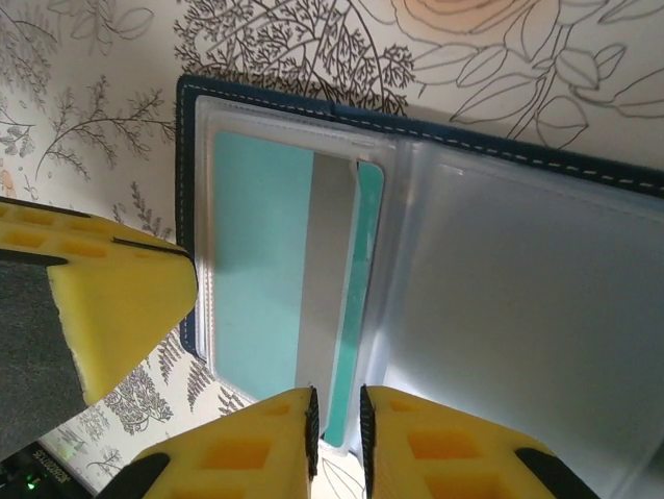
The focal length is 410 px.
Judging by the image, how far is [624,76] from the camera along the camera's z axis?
72 millimetres

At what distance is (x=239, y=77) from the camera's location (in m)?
0.118

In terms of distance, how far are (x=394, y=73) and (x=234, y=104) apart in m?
0.050

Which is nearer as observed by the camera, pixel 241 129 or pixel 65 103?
pixel 241 129

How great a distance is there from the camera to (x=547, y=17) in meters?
0.075

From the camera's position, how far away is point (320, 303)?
11.0cm

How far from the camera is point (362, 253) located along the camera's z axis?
0.100 meters

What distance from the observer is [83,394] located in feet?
0.307

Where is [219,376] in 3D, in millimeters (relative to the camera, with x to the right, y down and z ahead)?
(-43, 48, 154)

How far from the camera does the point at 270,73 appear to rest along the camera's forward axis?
0.367 ft

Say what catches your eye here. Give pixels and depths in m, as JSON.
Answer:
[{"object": "teal card", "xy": [259, 260], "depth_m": 0.120}]

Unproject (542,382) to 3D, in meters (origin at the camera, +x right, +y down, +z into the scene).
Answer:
(0.047, 0.030, 0.090)

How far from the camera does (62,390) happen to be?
0.299ft

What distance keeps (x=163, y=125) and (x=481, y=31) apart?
4.21 inches

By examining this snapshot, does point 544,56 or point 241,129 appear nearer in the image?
point 544,56

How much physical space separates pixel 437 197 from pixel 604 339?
0.146 feet

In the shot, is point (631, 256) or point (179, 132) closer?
point (631, 256)

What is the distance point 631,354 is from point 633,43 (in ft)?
0.190
